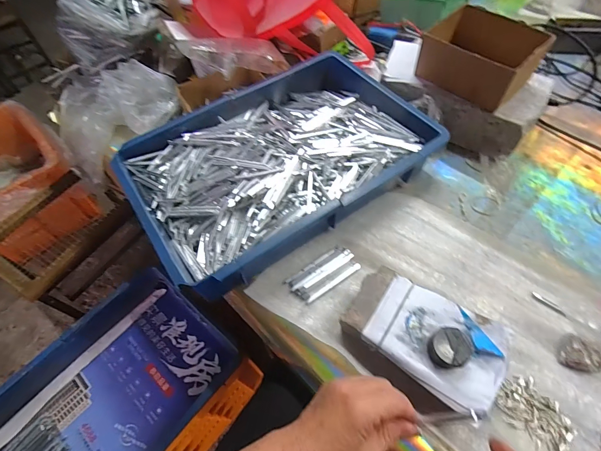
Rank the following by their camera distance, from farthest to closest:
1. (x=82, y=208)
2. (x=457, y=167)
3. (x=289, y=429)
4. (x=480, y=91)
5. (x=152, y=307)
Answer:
(x=82, y=208) → (x=152, y=307) → (x=457, y=167) → (x=480, y=91) → (x=289, y=429)

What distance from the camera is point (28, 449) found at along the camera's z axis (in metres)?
0.553

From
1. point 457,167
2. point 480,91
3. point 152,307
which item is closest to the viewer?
point 480,91

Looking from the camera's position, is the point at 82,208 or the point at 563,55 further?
the point at 82,208

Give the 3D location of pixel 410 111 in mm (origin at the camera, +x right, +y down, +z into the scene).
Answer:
(173, -178, 516)

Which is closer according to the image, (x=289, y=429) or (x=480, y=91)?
(x=289, y=429)

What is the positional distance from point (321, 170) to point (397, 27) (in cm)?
41.2

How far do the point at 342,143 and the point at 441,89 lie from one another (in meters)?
0.183

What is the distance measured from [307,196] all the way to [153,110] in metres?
0.368

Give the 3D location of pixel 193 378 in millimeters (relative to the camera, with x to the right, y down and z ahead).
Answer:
(-203, 291, 624)

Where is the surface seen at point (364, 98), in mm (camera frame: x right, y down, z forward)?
(110, -217, 563)

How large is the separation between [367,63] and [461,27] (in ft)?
0.610

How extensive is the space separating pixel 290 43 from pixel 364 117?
0.748ft

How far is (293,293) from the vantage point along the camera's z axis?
431 mm

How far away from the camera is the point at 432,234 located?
1.497 feet

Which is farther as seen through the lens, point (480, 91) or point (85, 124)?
point (85, 124)

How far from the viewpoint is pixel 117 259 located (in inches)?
40.23

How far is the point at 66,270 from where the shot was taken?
0.733m

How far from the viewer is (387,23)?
692mm

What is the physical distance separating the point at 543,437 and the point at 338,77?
1.891ft

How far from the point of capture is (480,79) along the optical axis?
474 millimetres

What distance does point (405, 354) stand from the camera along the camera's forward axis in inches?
13.84

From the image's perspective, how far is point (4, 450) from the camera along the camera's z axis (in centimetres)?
55.1
